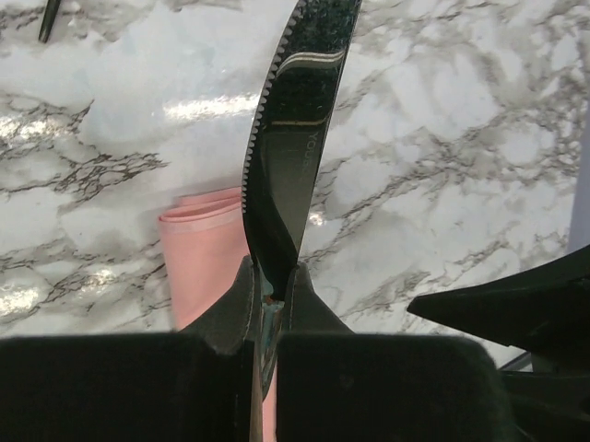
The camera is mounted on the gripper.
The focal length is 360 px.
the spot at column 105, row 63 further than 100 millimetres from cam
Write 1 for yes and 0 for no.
1
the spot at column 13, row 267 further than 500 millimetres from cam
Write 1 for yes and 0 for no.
0
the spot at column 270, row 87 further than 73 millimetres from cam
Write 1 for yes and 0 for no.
1
